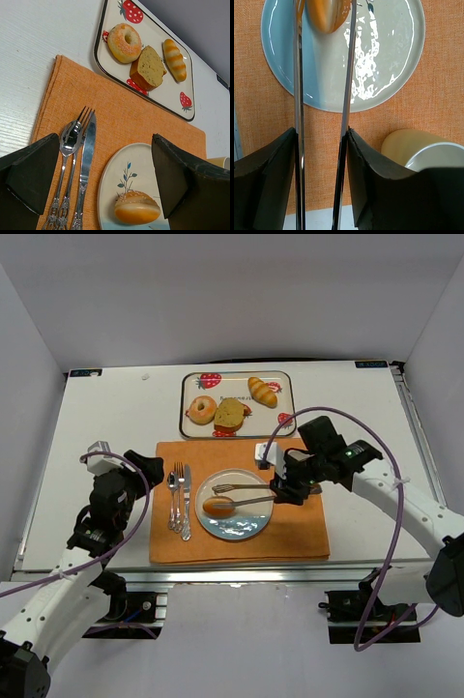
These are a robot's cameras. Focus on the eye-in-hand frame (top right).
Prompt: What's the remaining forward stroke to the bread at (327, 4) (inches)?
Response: 5.4 inches.

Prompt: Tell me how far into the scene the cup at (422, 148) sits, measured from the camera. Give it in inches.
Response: 7.3 inches.

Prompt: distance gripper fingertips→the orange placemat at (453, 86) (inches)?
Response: 8.7 inches.

